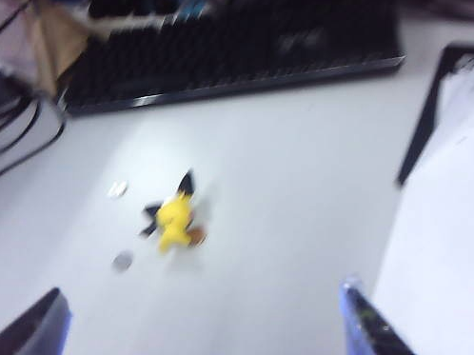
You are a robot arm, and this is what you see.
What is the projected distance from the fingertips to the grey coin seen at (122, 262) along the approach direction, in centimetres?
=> Approximately 22.1 cm.
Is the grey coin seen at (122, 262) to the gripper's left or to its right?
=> Left.
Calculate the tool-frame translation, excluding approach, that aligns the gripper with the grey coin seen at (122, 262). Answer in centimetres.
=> 11.4 cm left, 24.8 cm down.
